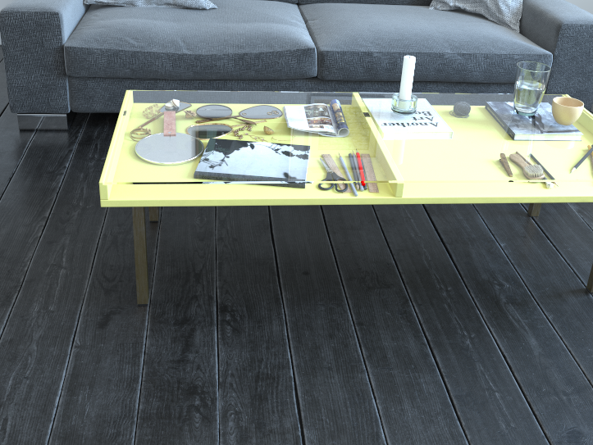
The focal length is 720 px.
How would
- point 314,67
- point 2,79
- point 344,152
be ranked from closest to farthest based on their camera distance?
point 314,67, point 2,79, point 344,152

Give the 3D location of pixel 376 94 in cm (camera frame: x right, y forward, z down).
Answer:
(139, 1249, -224)

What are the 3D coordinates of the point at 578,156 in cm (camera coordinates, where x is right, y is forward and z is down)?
(428, 1088, -101)

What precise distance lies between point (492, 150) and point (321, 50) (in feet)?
29.8

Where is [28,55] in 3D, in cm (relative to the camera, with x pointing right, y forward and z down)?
(-100, 264, -62)

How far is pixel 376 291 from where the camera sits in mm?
2012

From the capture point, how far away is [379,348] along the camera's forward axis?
5.94ft

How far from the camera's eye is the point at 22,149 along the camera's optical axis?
8.74ft

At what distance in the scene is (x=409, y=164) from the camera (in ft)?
37.5

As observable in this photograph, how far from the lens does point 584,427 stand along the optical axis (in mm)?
1621

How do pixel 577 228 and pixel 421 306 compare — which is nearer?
pixel 421 306

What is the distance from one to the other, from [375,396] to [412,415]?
0.30 feet

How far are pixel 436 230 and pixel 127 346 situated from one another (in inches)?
41.5

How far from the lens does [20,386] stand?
1639 millimetres

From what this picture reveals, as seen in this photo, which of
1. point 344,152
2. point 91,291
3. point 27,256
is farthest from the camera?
point 344,152

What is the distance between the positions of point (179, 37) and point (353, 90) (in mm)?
716

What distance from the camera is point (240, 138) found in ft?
38.4

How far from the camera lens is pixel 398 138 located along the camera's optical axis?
11662 mm

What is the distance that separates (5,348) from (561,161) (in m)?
10.4

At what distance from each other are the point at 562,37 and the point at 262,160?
885cm

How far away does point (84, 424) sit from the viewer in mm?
1555

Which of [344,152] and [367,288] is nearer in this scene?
[367,288]

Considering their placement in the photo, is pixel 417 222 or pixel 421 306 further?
pixel 417 222
